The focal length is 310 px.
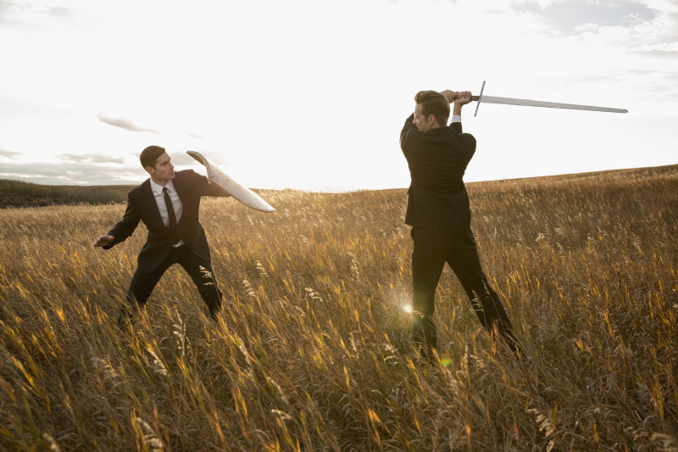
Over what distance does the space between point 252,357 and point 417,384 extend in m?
1.28

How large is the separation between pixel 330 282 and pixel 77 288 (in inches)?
157

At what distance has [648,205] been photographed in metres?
7.64

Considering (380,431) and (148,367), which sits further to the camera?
(148,367)

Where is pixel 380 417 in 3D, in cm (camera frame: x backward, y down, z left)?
(-207, 128, -28)

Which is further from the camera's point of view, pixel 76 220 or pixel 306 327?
pixel 76 220

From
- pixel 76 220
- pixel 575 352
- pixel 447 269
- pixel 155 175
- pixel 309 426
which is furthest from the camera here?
pixel 76 220

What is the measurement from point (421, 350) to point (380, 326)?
706 mm

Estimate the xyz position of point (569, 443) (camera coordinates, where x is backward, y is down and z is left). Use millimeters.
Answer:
(-1736, 1215, -1293)

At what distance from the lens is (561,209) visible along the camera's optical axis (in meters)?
8.43

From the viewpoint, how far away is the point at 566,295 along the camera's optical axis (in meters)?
3.23

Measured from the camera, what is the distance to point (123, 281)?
501 cm

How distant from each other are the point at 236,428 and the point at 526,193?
12.0 meters

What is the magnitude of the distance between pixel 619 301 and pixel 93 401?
16.0 ft

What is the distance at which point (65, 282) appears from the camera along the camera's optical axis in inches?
204

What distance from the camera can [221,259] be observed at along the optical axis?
5.75 metres

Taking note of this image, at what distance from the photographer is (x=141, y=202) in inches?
135

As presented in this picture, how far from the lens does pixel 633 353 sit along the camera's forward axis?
7.89 ft

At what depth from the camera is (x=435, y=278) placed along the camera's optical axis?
245 cm

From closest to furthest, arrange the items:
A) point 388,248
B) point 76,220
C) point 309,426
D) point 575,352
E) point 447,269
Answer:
point 309,426 → point 575,352 → point 447,269 → point 388,248 → point 76,220

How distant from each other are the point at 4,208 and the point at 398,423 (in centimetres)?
3794

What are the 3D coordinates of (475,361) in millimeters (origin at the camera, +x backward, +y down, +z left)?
(-2361, 1032, -1042)

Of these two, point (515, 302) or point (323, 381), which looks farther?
point (515, 302)
